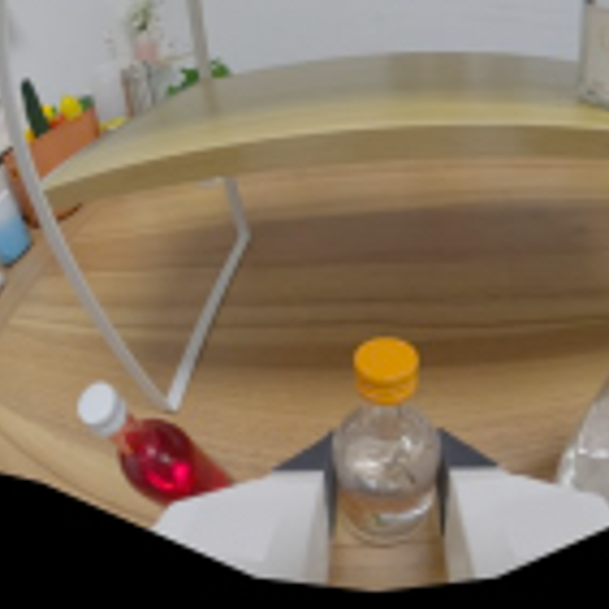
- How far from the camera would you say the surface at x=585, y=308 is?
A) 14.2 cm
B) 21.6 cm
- B
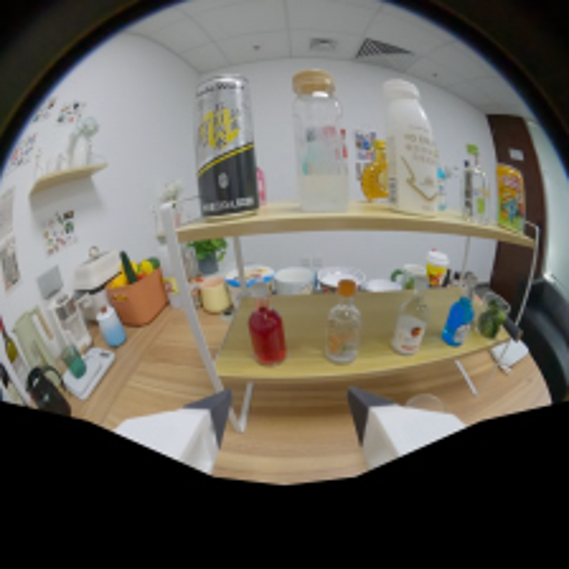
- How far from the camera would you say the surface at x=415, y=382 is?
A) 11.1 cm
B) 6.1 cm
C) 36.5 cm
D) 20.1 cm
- C
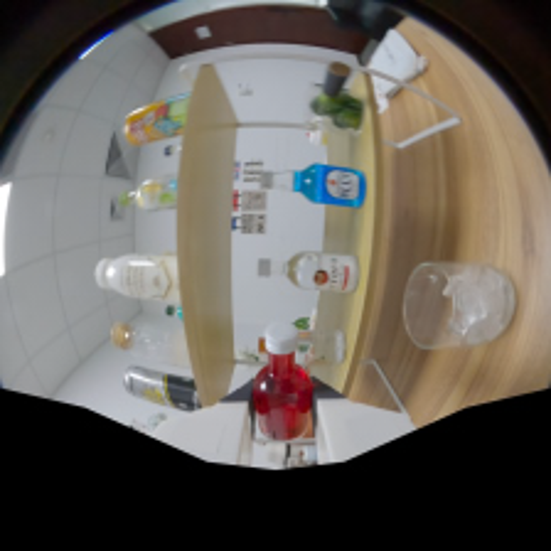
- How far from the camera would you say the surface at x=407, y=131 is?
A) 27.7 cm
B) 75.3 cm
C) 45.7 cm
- A
